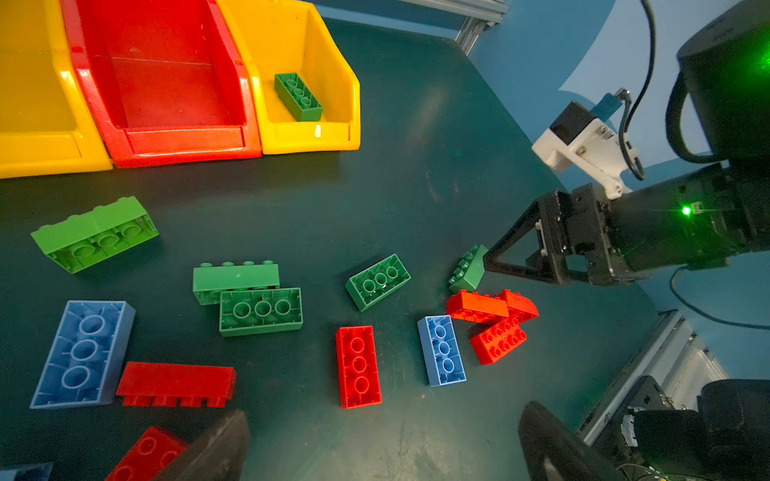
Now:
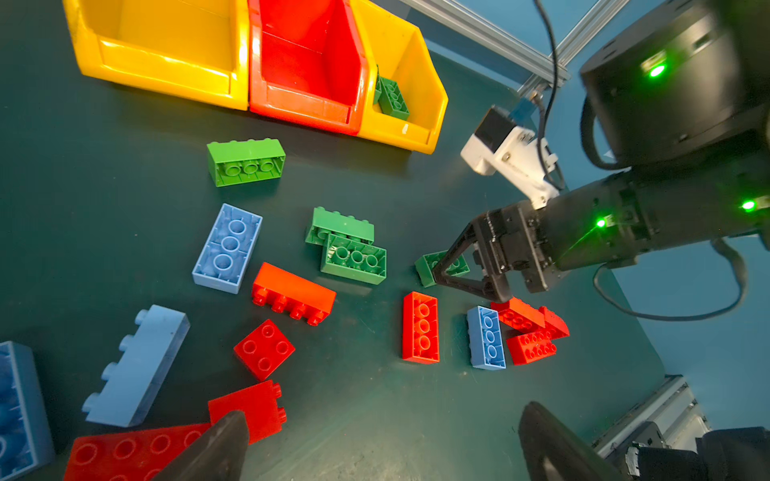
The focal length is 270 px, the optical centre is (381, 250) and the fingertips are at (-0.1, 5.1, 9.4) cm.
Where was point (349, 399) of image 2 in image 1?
[281, 477]
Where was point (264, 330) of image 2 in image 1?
[141, 447]
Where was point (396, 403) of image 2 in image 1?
[340, 460]
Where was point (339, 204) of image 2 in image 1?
[241, 246]
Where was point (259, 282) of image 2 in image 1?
[123, 391]
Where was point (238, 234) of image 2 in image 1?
[95, 333]
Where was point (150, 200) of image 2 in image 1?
out of view
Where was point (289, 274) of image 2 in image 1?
[165, 366]
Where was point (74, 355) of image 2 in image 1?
out of view
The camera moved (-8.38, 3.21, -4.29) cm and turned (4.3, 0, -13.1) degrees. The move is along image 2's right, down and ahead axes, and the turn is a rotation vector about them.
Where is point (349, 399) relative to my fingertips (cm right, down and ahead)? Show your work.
In image 1: (281, 477)
Lens distortion: small
Without the rotation = (281, 477) rotated by (-4.3, 0, 13.1) degrees = (220, 482)
Disparity in x = 220 - 349 = -129 px
Pixels from centre = 220 - 381 = -161 px
Depth = (focal length × move right - pixels from centre × move ahead) / disparity = (270 × (-8.38) - (-161) × (-4.29)) / (-129) = (-2262.6 - 690.69) / (-129) = -2953.29 / (-129) = 22.9 cm
Right of the camera ≈ -2.7 cm
Down from the camera ≈ 11.8 cm
From the fingertips = (right, down, depth) - fingertips = (-2.7, 11.8, 22.9) - (-0.1, 5.1, 9.4) = (-2.6, 6.7, 13.5) cm
If I closed now, would that point be between the fingertips? no
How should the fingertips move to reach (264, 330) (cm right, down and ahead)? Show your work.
In image 1: (141, 447)
Lens distortion: small
Without the rotation = (141, 447) rotated by (-4.3, 0, 13.1) degrees = (86, 415)
Disparity in x = 86 - 264 = -178 px
Pixels from centre = 86 - 381 = -295 px
Depth = (focal length × move right - pixels from centre × move ahead) / disparity = (270 × (-8.38) - (-295) × (-4.29)) / (-178) = (-2262.6 - 1265.55) / (-178) = -3528.15 / (-178) = 19.8 cm
Right of the camera ≈ -8.6 cm
Down from the camera ≈ 5.5 cm
From the fingertips = (right, down, depth) - fingertips = (-8.6, 5.5, 19.8) - (-0.1, 5.1, 9.4) = (-8.5, 0.4, 10.4) cm
If I closed now, would that point be between the fingertips? no
